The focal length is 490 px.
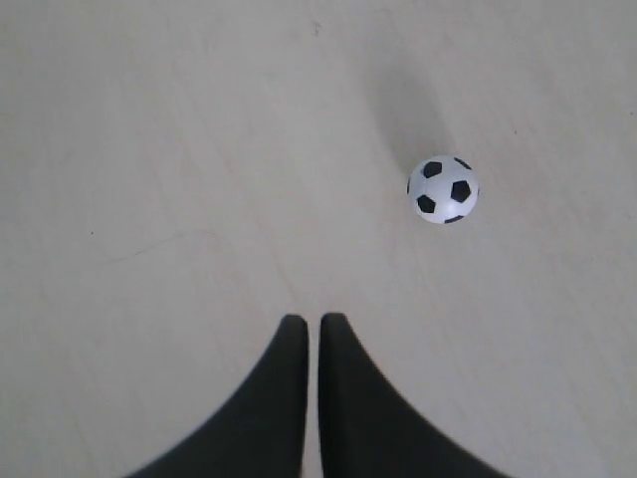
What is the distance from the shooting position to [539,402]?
25.1 centimetres

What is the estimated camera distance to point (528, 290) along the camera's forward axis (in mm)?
257

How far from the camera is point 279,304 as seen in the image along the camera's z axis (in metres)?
0.28

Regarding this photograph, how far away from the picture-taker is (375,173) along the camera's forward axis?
278 mm

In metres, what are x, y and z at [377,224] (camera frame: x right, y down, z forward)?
(0.035, 0.004, 0.275)

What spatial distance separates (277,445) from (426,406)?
8.59 inches

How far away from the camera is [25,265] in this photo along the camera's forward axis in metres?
0.32

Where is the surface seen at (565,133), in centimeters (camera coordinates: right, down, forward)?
(13.1, -4.4, 26.0)

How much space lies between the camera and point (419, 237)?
10.63 inches

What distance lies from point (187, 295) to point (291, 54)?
0.16 m

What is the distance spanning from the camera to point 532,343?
0.25m

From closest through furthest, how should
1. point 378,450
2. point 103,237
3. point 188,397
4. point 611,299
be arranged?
1. point 378,450
2. point 611,299
3. point 188,397
4. point 103,237

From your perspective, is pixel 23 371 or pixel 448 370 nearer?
pixel 448 370

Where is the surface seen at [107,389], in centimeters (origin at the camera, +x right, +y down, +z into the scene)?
(-12.6, 10.4, 30.1)

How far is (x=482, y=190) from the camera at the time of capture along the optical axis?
26.6 centimetres

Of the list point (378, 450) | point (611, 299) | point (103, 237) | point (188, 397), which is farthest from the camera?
point (103, 237)

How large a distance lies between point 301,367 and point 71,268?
27.0cm

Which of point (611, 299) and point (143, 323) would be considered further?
point (143, 323)

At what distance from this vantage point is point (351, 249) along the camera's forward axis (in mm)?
277

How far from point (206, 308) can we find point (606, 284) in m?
0.22

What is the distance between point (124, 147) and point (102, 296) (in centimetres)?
9.4

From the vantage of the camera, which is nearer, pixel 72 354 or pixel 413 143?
pixel 413 143
